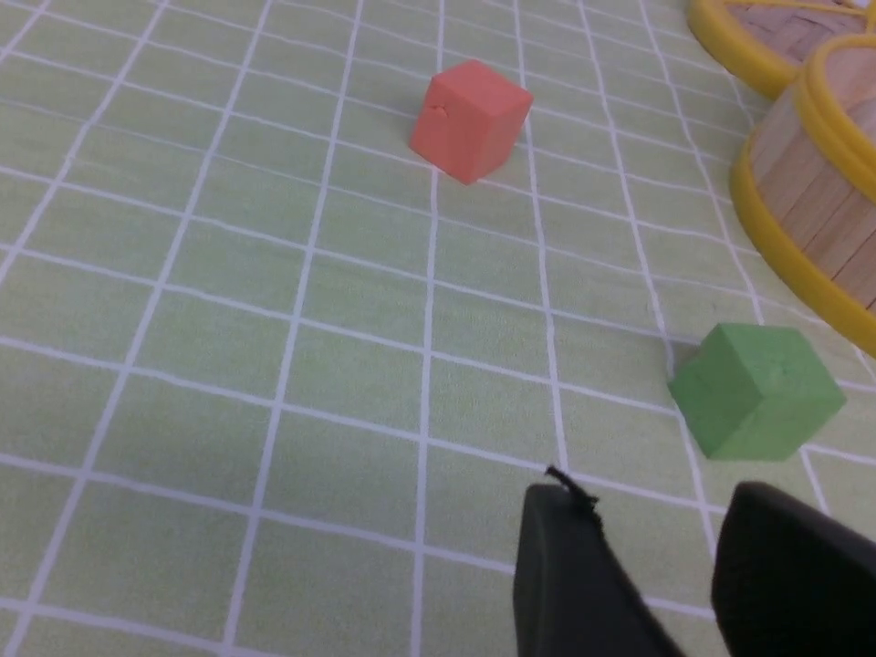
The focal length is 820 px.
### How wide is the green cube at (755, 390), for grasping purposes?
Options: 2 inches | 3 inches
2 inches

